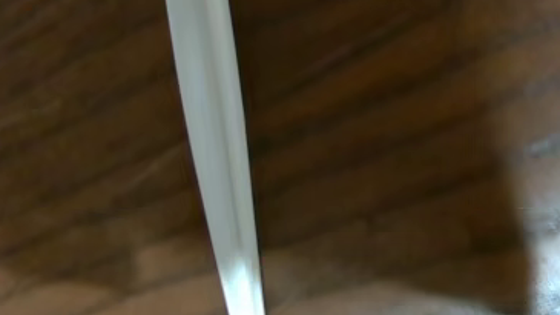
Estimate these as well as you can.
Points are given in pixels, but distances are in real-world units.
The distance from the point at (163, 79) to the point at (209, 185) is 2cm.
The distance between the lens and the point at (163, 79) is 10cm.
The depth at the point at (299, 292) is 11cm.
